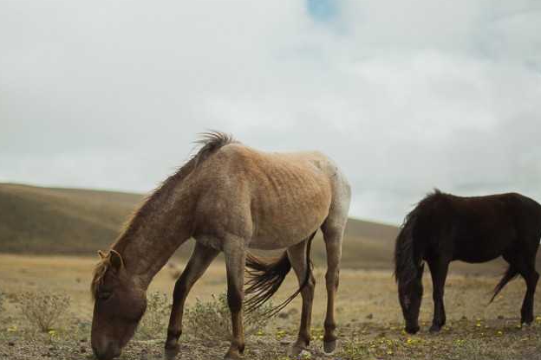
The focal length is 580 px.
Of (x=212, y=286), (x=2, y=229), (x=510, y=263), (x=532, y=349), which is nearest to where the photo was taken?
(x=532, y=349)

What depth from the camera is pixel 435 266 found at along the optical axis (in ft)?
41.5

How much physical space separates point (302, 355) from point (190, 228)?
8.59 feet

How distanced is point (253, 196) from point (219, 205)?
59cm

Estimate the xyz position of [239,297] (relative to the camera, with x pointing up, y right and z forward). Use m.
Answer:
(-1.47, -0.39, 7.23)

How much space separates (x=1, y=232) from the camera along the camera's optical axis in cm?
6931

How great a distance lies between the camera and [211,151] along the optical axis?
25.6 feet

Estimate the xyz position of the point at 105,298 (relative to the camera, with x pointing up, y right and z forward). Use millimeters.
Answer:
(-1410, -1967, 6870)

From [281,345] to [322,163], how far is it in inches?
122

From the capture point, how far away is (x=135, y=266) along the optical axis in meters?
7.02

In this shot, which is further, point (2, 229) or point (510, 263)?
point (2, 229)

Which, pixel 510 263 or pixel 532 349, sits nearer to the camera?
pixel 532 349

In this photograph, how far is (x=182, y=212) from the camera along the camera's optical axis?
7.28m

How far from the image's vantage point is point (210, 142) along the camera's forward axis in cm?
784

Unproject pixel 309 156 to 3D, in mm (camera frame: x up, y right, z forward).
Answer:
(399, 647, 9672)

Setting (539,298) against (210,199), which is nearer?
(210,199)

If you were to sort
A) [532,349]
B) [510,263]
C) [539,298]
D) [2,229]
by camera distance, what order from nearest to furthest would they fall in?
1. [532,349]
2. [510,263]
3. [539,298]
4. [2,229]

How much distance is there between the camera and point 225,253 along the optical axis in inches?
277

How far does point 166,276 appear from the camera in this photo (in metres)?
39.3

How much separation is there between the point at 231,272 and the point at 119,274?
1341 millimetres

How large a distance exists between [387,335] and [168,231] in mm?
6213

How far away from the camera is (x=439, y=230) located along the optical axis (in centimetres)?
1261

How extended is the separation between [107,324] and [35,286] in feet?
67.1
